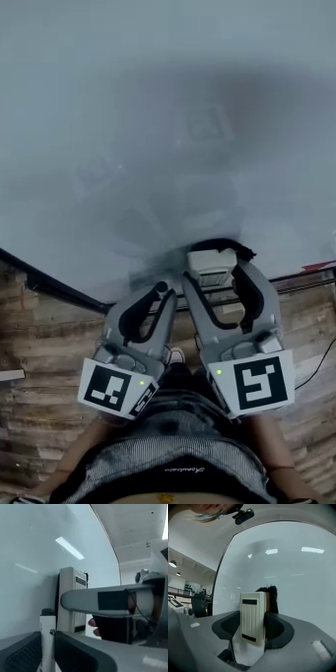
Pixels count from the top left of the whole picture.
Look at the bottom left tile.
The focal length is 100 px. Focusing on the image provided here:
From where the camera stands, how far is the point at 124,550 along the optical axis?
277.1 centimetres

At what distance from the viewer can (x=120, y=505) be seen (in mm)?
1685

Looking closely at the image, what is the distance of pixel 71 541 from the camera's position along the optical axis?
233 mm

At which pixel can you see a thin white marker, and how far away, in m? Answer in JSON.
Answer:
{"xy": [45, 667], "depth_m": 0.097}

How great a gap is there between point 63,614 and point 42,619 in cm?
4.1

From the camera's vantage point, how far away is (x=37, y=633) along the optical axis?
0.308 feet

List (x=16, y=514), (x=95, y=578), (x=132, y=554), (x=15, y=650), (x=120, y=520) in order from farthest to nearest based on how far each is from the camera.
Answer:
(x=132, y=554)
(x=120, y=520)
(x=95, y=578)
(x=16, y=514)
(x=15, y=650)

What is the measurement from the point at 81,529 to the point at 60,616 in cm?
28.8

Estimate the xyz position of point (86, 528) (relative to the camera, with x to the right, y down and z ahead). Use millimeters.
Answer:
(20, -213, 345)

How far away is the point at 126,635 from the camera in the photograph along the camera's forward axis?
171 millimetres

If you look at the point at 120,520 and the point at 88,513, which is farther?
the point at 120,520

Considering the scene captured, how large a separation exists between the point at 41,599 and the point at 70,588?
4.6cm

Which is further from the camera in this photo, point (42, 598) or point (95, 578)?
point (95, 578)

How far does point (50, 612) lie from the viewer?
10.8 cm

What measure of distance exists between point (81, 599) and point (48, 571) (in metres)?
0.073

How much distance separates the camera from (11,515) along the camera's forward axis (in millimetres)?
91

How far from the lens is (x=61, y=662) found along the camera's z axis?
0.092m

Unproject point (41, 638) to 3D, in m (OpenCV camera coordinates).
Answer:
(-0.041, 0.056, 0.096)
